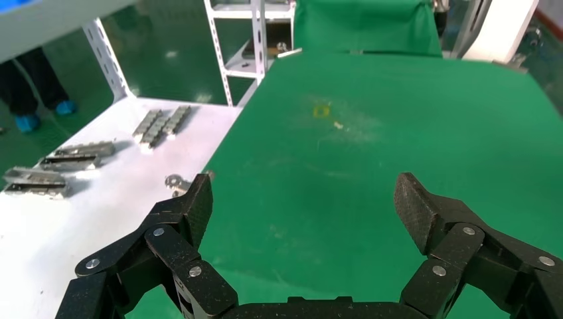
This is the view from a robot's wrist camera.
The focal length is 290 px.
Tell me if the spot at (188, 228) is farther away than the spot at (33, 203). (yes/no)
no
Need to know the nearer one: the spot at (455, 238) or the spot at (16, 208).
spot at (455, 238)
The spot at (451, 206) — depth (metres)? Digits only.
0.121
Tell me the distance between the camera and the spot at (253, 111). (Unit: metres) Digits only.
0.589
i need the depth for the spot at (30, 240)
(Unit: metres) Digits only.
0.523
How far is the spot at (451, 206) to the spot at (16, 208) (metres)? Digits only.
0.766
